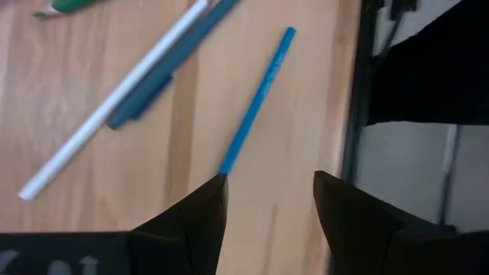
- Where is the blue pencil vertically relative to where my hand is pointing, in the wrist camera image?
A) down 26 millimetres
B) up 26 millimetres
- B
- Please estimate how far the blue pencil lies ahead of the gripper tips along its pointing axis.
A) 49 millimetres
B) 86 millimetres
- B
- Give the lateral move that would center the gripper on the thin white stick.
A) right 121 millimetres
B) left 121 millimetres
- B
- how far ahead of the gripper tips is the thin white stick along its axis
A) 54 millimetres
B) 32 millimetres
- B
